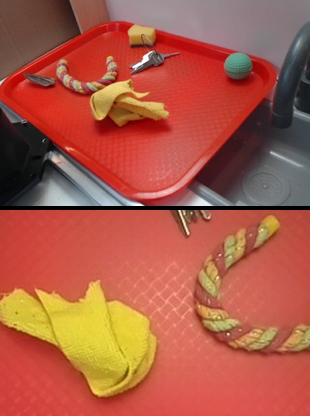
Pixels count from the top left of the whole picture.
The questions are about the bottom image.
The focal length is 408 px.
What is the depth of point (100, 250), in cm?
30.4
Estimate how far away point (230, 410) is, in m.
0.29
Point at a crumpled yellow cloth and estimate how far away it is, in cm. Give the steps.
Location: (86, 339)
Edge pixels: (35, 290), (145, 375)
Span in pixels = sqrt((145 - 35)**2 + (375 - 290)**2) = 139 px
True span ~ 9.3 cm
Distance from the camera = focal length * true span / span in pixels = 408 * 9.3 / 139 = 27.3 cm
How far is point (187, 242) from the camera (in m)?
0.31
